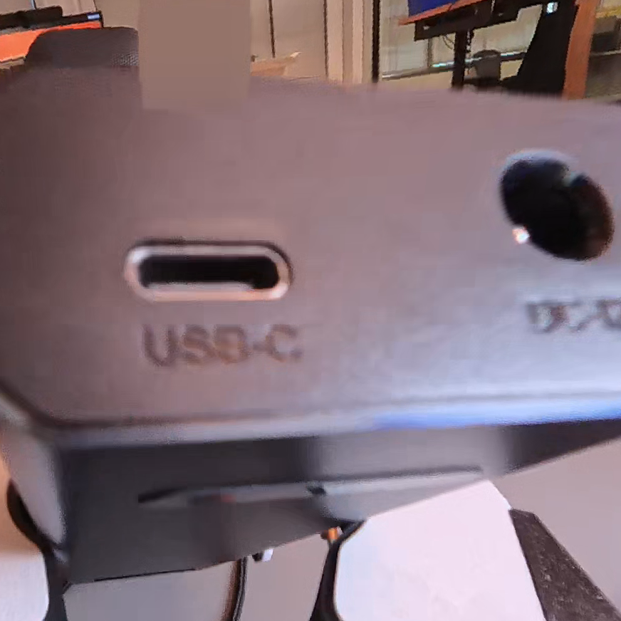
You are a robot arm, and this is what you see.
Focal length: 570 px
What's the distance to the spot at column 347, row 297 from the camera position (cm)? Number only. 4.2
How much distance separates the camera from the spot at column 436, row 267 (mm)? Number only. 45
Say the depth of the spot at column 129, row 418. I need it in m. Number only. 0.035
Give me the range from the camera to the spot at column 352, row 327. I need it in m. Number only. 0.042
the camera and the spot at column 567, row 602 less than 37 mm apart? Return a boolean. false
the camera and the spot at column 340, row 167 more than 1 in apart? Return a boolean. true
